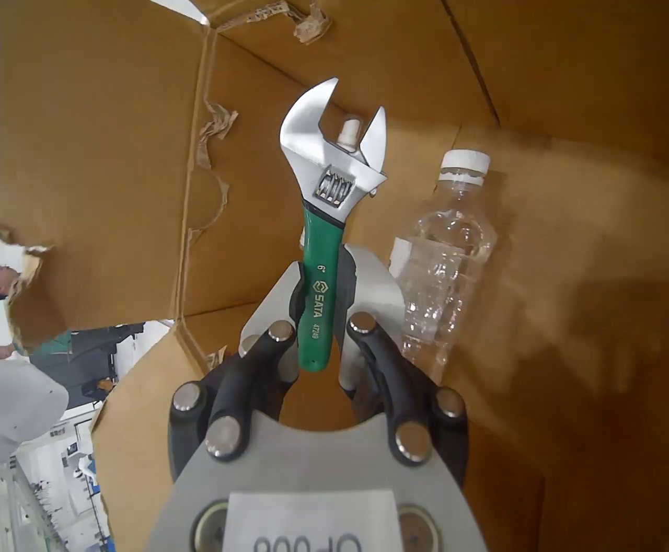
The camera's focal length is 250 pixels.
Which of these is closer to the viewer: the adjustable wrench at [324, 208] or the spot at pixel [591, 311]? It looks like the adjustable wrench at [324, 208] is nearer.
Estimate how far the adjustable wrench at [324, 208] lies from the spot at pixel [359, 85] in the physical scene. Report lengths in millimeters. approx 137 millimeters
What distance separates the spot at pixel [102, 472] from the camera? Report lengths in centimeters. Around 17.9 centimeters.
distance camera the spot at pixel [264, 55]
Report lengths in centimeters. 17.5 centimeters from the camera.
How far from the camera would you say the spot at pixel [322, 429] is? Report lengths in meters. 0.164 meters, roughly.
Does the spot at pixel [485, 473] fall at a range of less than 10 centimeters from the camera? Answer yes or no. no
